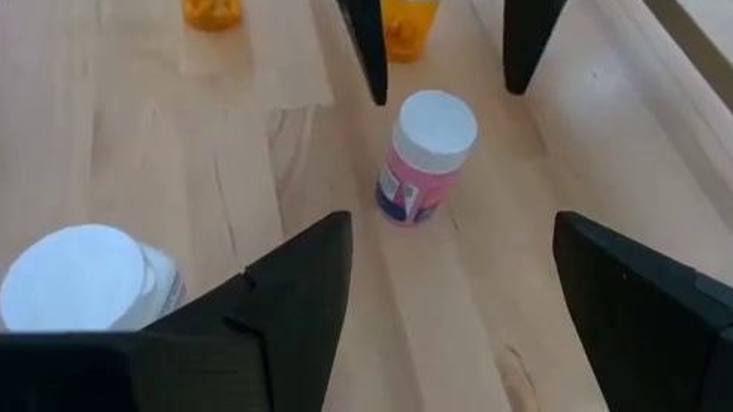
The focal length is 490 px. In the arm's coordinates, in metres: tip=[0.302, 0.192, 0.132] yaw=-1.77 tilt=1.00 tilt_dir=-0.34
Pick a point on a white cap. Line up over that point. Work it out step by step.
White cap: at (424, 158)
Spot straight below the gripper: (370, 367)
Offset right in the picture ≈ 0.012 m
Offset up in the picture ≈ 0.076 m
Picture right, in the arm's axes = (cos(yaw), sin(yaw)) = (cos(-1.77), sin(-1.77)) = (-0.198, -0.980)
Picture up, in the arm's axes = (-sin(yaw), cos(yaw)) = (0.980, -0.198)
Move = offset right * picture right + offset up * picture up = 0.012 * (-0.198, -0.980) + 0.076 * (0.980, -0.198) = (0.072, -0.027) m
New position = tip + move = (0.302, 0.192) + (0.072, -0.027) = (0.374, 0.165) m
Length of the move = sqrt(0.072^2 + (-0.027)^2) = 0.077 m
Lined up before moving (within 0.02 m)? 0.077 >= 0.02, so no
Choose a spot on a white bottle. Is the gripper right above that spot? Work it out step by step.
White bottle: at (88, 278)
Spot straight below the gripper: (370, 367)
Offset right in the picture ≈ -0.098 m
Offset up in the picture ≈ 0.004 m
Picture right, in the arm's axes = (cos(yaw), sin(yaw)) = (cos(-1.77), sin(-1.77)) = (-0.198, -0.980)
Picture up, in the arm's axes = (-sin(yaw), cos(yaw)) = (0.980, -0.198)
Move = offset right * picture right + offset up * picture up = -0.098 * (-0.198, -0.980) + 0.004 * (0.980, -0.198) = (0.023, 0.095) m
New position = tip + move = (0.302, 0.192) + (0.023, 0.095) = (0.325, 0.287) m
Length of the move = sqrt(0.023^2 + 0.095^2) = 0.098 m
Lined up (within 0.02 m)? 0.098 >= 0.02, so no
